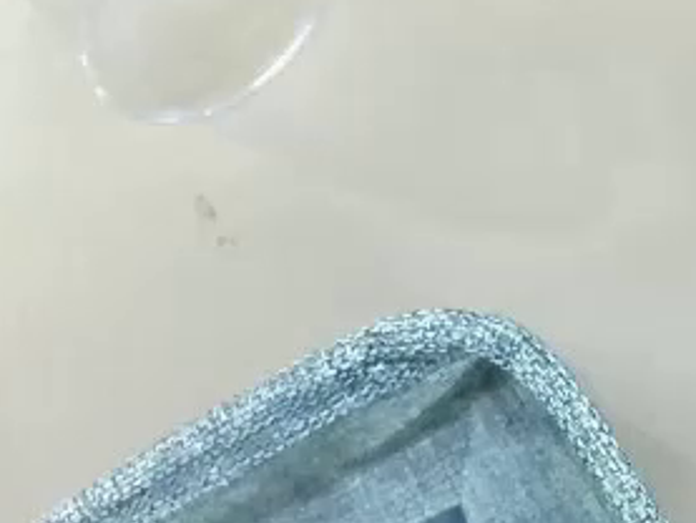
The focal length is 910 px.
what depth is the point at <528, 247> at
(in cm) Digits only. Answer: 24.4
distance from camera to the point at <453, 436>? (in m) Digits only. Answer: 0.221
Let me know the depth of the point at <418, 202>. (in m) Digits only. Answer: 0.256
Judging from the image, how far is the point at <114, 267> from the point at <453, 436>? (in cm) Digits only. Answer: 12.5
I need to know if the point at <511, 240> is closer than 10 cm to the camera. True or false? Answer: False
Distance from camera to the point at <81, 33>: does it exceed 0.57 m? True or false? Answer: False
